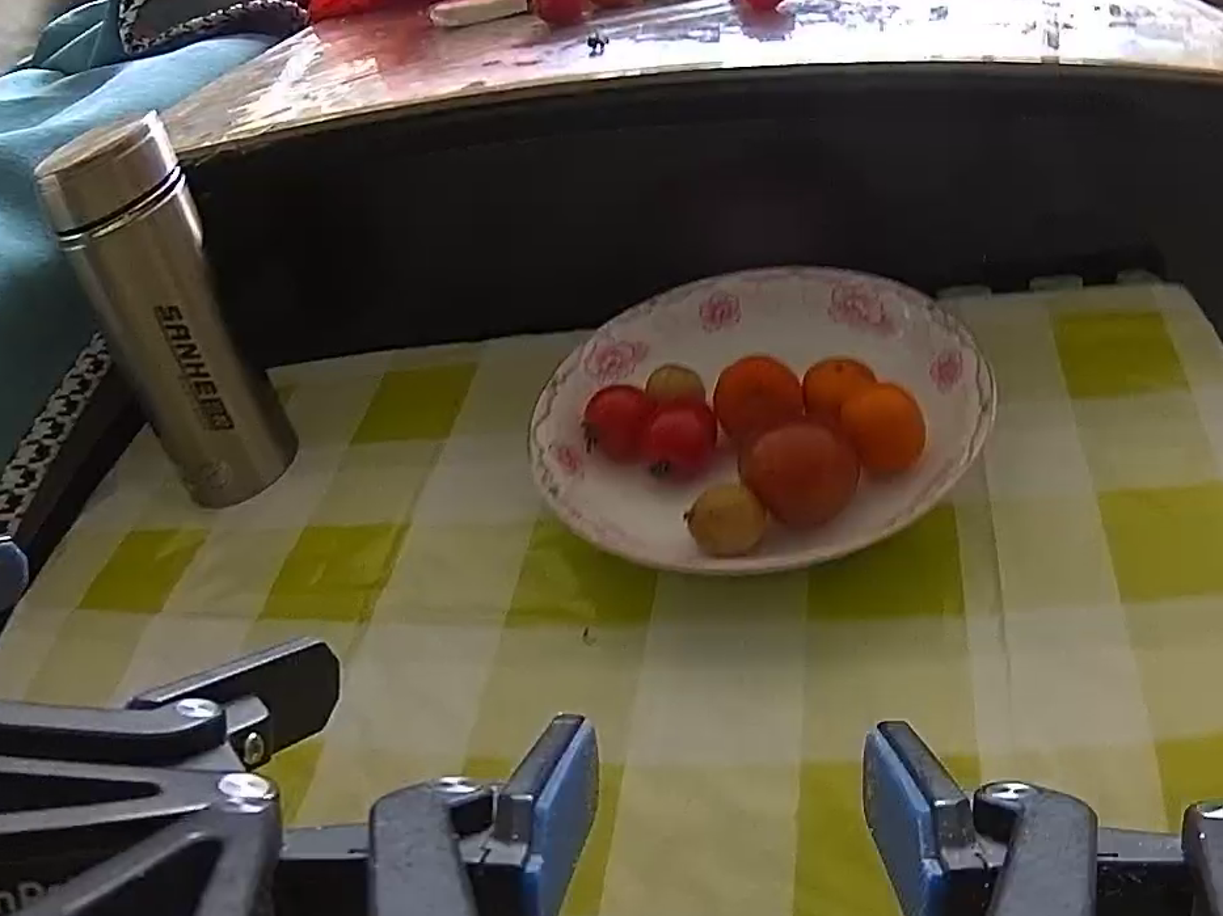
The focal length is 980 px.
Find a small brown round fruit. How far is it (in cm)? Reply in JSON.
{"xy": [730, 523], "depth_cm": 33.3}
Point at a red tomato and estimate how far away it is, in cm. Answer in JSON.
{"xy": [621, 412], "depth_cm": 38.3}
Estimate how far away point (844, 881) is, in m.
0.26
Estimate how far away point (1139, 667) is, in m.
0.29
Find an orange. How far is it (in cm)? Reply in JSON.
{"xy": [884, 423], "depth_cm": 35.1}
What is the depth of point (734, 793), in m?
0.29
